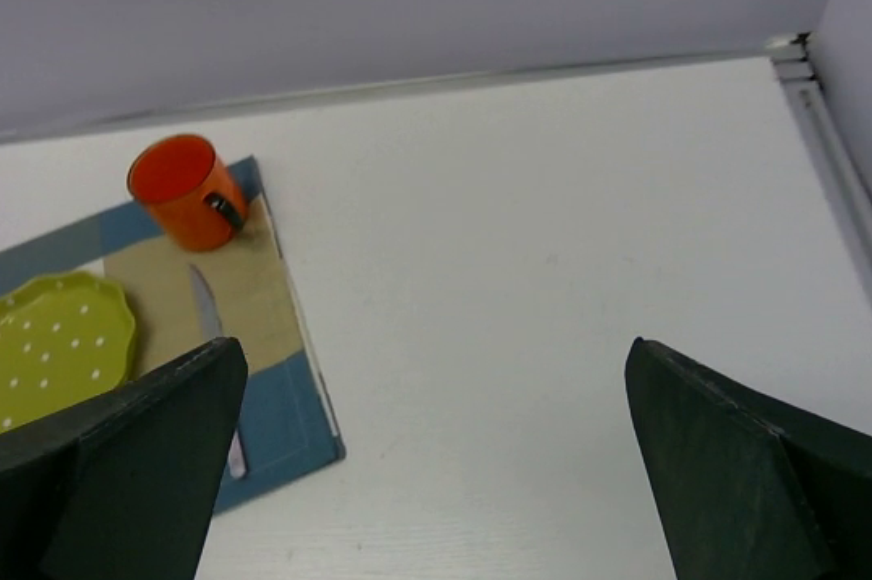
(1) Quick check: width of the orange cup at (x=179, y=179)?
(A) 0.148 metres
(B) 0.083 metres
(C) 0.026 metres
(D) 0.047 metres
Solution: (B)
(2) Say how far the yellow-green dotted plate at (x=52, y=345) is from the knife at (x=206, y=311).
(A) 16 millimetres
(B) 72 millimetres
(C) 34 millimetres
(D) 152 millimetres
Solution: (D)
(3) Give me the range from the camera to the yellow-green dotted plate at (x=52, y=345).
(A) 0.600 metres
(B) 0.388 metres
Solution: (A)
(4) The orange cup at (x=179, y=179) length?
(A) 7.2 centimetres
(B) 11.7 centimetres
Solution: (B)
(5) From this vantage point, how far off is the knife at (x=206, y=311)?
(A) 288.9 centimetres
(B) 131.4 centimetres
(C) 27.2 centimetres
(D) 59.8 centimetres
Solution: (D)
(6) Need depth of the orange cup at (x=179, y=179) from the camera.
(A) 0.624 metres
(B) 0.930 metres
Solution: (A)
